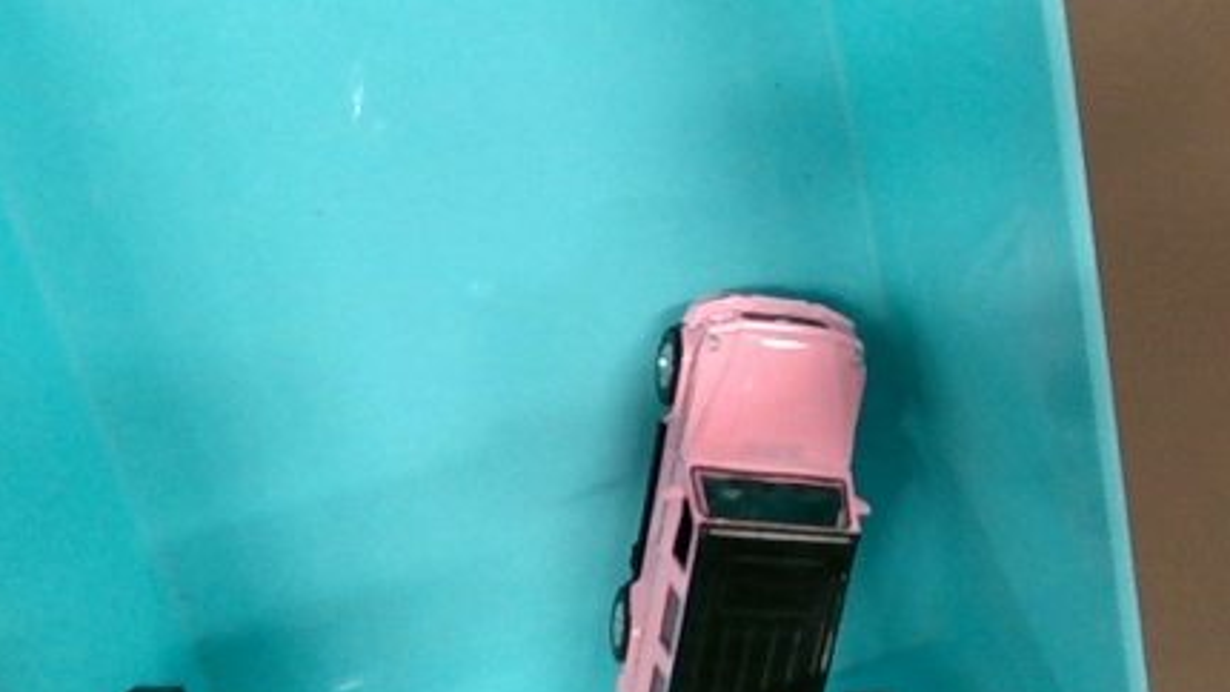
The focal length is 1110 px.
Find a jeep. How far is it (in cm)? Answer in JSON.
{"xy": [750, 527], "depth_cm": 29.6}
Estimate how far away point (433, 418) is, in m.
0.324
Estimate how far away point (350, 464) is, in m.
0.324
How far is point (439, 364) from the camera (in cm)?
32.0
